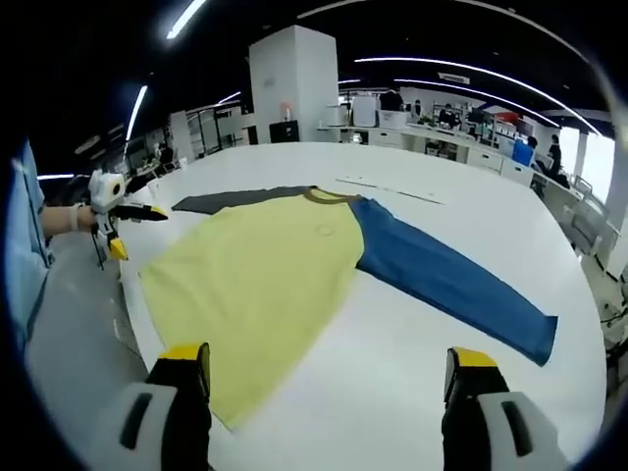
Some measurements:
Which of point (160, 269) and point (372, 284) is the camera farther from? point (160, 269)
What's the straight distance from point (471, 322) over to point (334, 324)? Round it. Write numbers in words. sixteen centimetres
Can you tell how far point (411, 86) is from the camera? Round it. Write numbers in words. four hundred forty centimetres
